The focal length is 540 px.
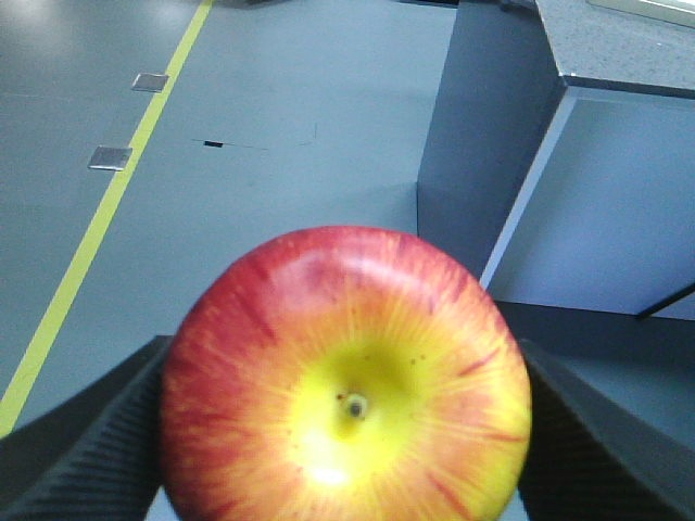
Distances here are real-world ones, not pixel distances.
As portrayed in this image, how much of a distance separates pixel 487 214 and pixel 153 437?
0.903 metres

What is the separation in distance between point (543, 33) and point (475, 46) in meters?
0.409

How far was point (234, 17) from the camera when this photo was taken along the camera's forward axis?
97.83 inches

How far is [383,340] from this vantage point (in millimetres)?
101

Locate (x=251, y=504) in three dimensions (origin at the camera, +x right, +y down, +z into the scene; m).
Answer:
(-0.015, 0.043, 0.088)

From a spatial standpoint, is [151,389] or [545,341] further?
[545,341]

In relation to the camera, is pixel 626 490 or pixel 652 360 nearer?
pixel 626 490

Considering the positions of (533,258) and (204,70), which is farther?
(204,70)

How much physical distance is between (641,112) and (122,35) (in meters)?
2.177

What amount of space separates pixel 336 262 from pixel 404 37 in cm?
256.1

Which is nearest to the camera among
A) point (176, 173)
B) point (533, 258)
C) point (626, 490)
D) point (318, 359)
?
point (626, 490)

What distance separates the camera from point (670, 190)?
3.386 feet

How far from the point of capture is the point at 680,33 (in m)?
0.747

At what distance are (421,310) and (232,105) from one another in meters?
2.096

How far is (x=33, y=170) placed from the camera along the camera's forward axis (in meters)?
1.792

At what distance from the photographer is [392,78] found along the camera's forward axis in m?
2.252

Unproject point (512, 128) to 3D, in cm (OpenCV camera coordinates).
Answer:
(26.4, -18.4, 85.2)

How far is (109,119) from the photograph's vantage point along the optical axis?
1980 mm

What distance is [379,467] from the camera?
9.3 cm

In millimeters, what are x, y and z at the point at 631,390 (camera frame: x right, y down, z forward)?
(748, 383, 1415)

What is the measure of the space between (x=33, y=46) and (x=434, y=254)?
264.6cm

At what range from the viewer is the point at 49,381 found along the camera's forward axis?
1.336m

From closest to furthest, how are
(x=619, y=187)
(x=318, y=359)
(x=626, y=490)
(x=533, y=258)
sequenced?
(x=626, y=490) → (x=318, y=359) → (x=619, y=187) → (x=533, y=258)
